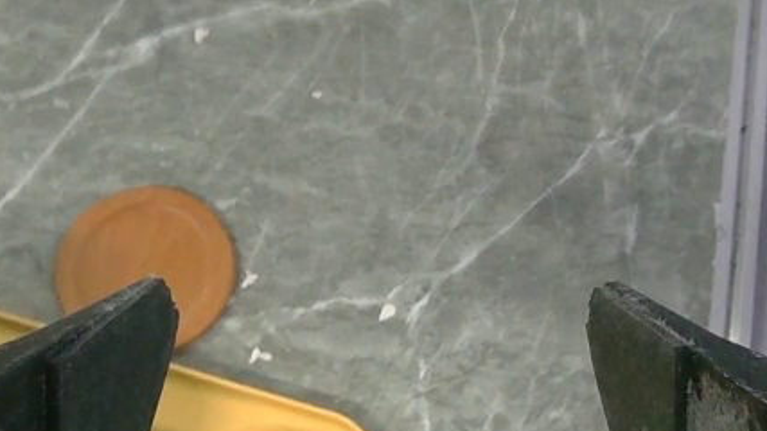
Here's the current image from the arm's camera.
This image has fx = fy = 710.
Q1. Compared with the spot now at the image centre, does the yellow tray near (x=216, y=424) slip out of the picture earlier or later when the camera turns left?
A1. later

Q2. If this photo were cropped to just its right half, would most of the yellow tray near (x=216, y=424) survive the crop?
A2. no

